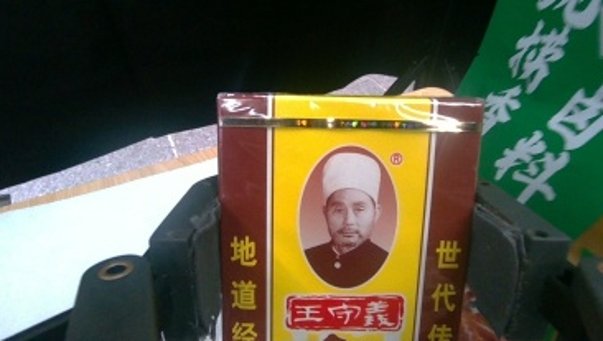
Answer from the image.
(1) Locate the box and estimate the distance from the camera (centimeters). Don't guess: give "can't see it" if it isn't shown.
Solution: [348, 236], 8.5 centimeters
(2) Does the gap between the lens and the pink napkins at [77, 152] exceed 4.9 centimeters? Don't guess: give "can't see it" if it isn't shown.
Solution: can't see it
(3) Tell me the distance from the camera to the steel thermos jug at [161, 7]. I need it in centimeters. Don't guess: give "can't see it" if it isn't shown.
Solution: can't see it
